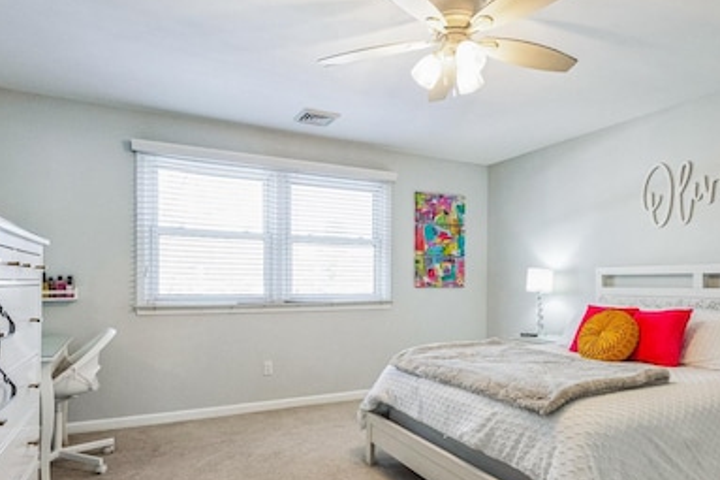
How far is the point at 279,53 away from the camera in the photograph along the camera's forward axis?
9.54 ft

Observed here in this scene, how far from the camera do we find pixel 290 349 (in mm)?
4255

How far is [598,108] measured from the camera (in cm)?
353

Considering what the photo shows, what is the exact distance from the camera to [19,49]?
9.86 feet

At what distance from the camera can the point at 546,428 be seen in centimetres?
166

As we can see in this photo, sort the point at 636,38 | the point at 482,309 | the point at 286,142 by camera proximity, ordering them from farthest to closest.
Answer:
the point at 482,309 > the point at 286,142 > the point at 636,38

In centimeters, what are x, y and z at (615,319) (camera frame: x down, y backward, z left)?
(48, -278, -154)

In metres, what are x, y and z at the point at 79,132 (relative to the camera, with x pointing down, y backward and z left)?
(-0.76, -3.78, 2.01)

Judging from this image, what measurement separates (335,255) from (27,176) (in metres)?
2.34

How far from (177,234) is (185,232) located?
56 millimetres

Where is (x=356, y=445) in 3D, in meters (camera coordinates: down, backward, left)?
(1.38, -3.20, 0.01)

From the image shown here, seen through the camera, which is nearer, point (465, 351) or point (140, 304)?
point (465, 351)

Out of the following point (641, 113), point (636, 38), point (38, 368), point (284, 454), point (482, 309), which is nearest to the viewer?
point (38, 368)

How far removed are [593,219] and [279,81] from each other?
8.96 feet

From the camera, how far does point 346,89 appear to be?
3368 millimetres

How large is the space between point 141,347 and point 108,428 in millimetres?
605

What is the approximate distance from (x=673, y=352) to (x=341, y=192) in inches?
117

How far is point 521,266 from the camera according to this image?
4764 millimetres

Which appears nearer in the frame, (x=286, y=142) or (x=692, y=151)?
(x=692, y=151)

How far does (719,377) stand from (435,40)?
2.00 metres

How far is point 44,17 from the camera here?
2644mm

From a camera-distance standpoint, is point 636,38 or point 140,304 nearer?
point 636,38

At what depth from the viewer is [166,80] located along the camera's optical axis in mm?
3339
